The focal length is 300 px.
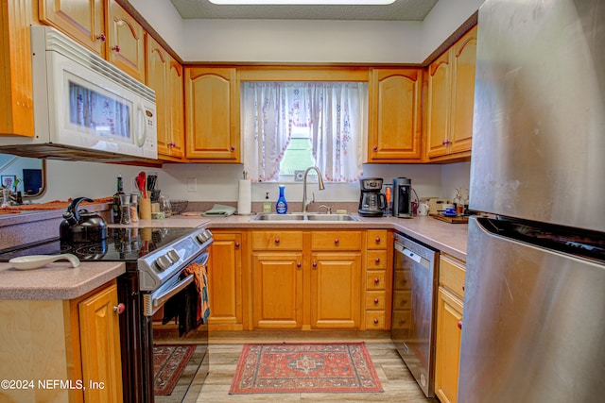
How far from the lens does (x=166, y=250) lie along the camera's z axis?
124cm

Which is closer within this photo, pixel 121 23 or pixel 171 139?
pixel 121 23

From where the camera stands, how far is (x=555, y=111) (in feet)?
1.81

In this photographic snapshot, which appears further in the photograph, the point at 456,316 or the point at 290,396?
the point at 290,396

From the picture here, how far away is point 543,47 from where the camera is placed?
1.92 feet

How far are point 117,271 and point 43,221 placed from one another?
750 mm

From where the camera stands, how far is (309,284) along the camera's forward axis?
2184 millimetres

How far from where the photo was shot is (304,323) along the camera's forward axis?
2.20 meters

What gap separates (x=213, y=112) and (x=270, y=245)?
3.98ft

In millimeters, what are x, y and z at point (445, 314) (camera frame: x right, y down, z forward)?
(689, 546, 1423)

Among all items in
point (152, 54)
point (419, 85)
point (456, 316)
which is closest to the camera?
point (456, 316)

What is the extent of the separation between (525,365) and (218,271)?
1888 mm

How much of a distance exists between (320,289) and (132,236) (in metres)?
1.30

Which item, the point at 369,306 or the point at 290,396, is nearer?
the point at 290,396

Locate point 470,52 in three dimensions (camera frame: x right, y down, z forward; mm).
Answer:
(1008, -897, 1777)

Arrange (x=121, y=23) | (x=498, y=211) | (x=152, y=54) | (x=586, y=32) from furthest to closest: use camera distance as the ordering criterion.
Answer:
(x=152, y=54) > (x=121, y=23) > (x=498, y=211) > (x=586, y=32)

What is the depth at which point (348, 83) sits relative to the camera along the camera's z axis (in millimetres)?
2676

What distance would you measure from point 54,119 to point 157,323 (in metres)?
0.83

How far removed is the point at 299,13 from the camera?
2.37 m

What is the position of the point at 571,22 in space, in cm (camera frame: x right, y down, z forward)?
(48, -32, 52)

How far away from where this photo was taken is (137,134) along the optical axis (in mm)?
1579

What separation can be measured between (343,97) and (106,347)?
8.08 ft

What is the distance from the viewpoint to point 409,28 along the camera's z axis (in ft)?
8.12
